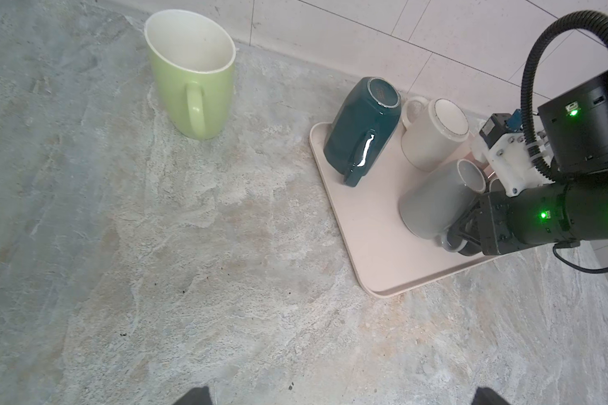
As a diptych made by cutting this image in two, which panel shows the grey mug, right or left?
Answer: right
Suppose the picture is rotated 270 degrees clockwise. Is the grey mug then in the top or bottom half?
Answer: top
